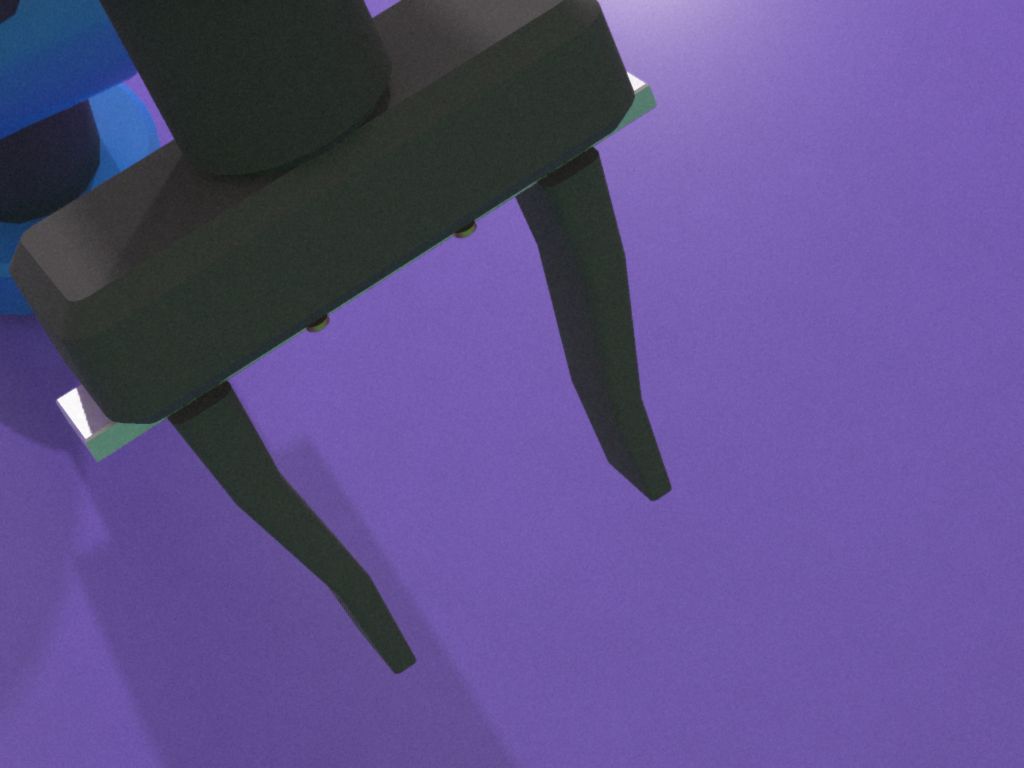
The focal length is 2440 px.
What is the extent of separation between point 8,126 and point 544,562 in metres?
0.266

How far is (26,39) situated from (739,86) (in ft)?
1.047

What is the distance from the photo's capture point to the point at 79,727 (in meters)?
0.913

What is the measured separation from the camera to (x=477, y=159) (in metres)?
0.460

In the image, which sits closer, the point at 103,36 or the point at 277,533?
the point at 277,533

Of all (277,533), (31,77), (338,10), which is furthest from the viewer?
(31,77)

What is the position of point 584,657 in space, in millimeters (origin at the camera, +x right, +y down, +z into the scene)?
(27, 103, 918)

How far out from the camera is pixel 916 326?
39.06 inches

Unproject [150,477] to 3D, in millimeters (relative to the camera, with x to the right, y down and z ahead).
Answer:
(-144, 37, 971)

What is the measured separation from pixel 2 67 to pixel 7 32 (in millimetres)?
13

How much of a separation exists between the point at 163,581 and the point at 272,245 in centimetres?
51.6

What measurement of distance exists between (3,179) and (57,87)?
0.060 m

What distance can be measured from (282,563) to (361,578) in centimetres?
44.8

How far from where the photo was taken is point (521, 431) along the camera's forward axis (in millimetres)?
974

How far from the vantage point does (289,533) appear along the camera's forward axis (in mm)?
489

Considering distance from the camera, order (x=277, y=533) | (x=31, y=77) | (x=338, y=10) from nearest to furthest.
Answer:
(x=338, y=10), (x=277, y=533), (x=31, y=77)

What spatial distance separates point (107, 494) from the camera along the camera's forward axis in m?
0.967

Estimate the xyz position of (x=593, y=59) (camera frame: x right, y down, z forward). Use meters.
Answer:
(0.015, -0.062, 0.462)

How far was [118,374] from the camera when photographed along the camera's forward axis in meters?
0.444

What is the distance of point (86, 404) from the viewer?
471 millimetres

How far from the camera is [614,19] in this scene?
1.089m

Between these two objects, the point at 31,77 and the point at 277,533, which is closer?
the point at 277,533
